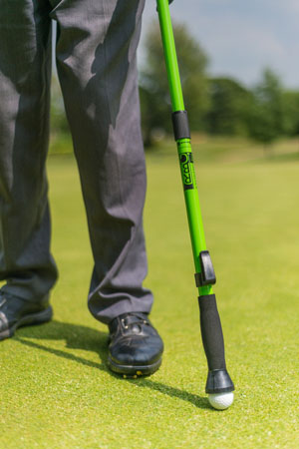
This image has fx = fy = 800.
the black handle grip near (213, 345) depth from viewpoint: 1.31 m
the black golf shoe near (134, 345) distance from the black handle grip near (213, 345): 0.22 m
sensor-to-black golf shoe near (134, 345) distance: 1.48 m
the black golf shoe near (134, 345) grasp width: 0.10 m
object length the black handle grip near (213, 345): 0.16 m
